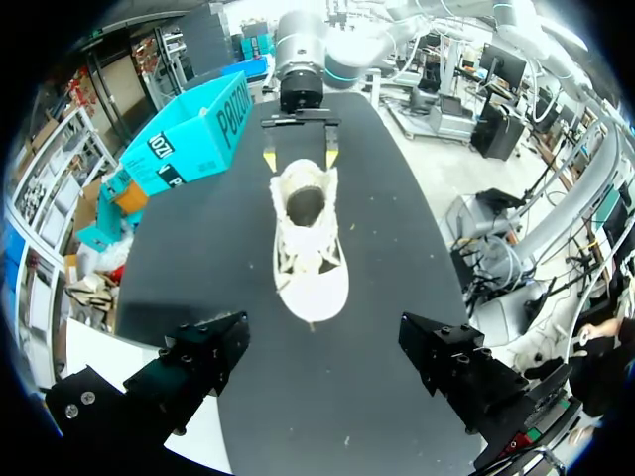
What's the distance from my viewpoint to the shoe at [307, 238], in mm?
235
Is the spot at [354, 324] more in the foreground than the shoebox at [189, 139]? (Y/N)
Y
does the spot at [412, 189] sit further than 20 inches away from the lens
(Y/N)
N
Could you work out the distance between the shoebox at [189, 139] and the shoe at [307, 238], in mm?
351
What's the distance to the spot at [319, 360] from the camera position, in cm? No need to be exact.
24
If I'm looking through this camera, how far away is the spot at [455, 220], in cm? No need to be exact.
96
